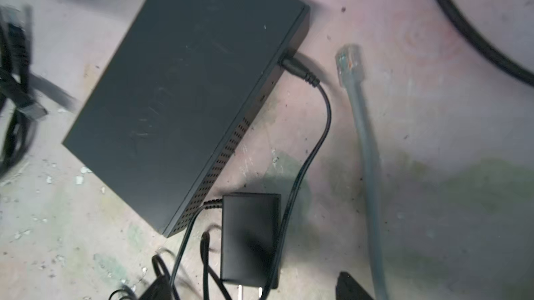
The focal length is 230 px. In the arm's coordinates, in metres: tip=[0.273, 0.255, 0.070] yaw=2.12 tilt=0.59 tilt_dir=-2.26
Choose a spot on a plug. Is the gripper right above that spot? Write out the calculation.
Plug: at (297, 67)
Where the gripper would land: (261, 256)
Gap right in the picture ≈ 0.023 m
Gap up in the picture ≈ 0.106 m
Picture right, in the arm's axes = (cos(yaw), sin(yaw)) = (cos(2.12), sin(2.12)) = (-0.522, 0.853)
Picture up, in the arm's axes = (-sin(yaw), cos(yaw)) = (-0.853, -0.522)
Move = gap right * picture right + gap up * picture up = 0.023 * (-0.522, 0.853) + 0.106 * (-0.853, -0.522) = (-0.102, -0.036) m
Goal = tip + move = (0.273, 0.255) + (-0.102, -0.036) = (0.171, 0.219) m
Length of the move = sqrt((-0.102)^2 + (-0.036)^2) = 0.108 m
Lined up (within 0.02 m)? 0.108 >= 0.02, so no
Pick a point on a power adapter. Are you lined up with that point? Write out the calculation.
Power adapter: at (250, 224)
Where the gripper would land: (261, 256)
Gap right in the picture ≈ -0.007 m
Gap up in the picture ≈ 0.016 m
Picture right, in the arm's axes = (cos(yaw), sin(yaw)) = (cos(2.12), sin(2.12)) = (-0.522, 0.853)
Picture up, in the arm's axes = (-sin(yaw), cos(yaw)) = (-0.853, -0.522)
Move = gap right * picture right + gap up * picture up = -0.007 * (-0.522, 0.853) + 0.016 * (-0.853, -0.522) = (-0.010, -0.014) m
Goal = tip + move = (0.273, 0.255) + (-0.010, -0.014) = (0.263, 0.241) m
Length of the move = sqrt((-0.010)^2 + (-0.014)^2) = 0.017 m
Lined up (within 0.02 m)? 0.017 < 0.02, so yes
